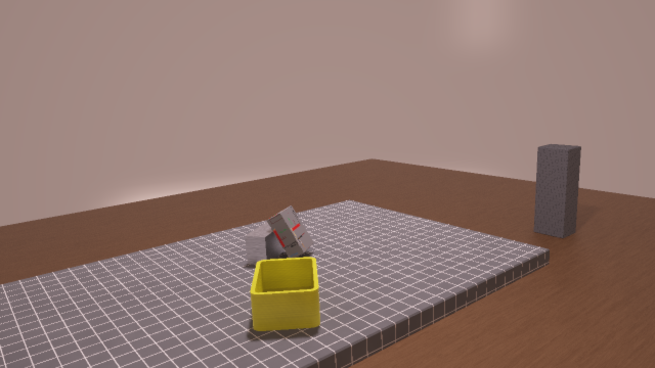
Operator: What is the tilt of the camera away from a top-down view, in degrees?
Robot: 78
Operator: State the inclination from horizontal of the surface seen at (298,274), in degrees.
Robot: 90
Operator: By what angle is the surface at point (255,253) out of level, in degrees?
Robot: 90
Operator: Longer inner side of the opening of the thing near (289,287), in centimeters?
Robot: 11.1
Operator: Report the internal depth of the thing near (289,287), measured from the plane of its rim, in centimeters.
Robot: 4.5
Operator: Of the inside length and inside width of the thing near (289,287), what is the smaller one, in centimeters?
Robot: 7.7
